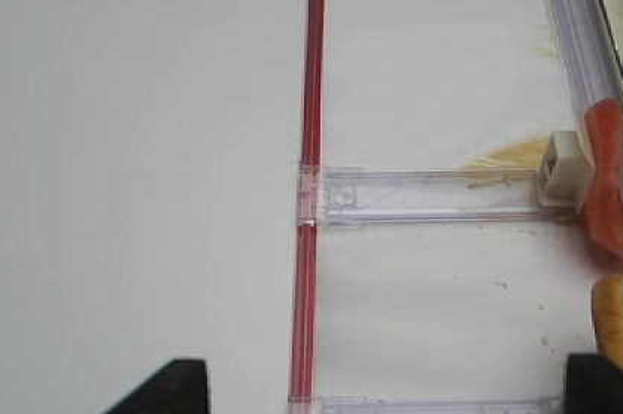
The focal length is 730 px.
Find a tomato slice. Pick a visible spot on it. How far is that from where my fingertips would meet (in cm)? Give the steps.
Where the fingertips would meet: pixel (389, 407), depth ≈ 12.1 cm
Tomato slice: pixel (601, 213), depth ≈ 35.7 cm
Forward = object depth - fingertip depth = 35.7 - 12.1 = 23.6 cm
Right of the fingertips ≈ 10.5 cm
Down from the fingertips ≈ -4.1 cm
Total distance = √(forward² + right² + down²) = √(23.6² + 10.5² + (-4.1)²) = 26.2 cm
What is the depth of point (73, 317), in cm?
36.7
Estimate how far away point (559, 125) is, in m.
0.440
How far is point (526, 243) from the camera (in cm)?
39.3
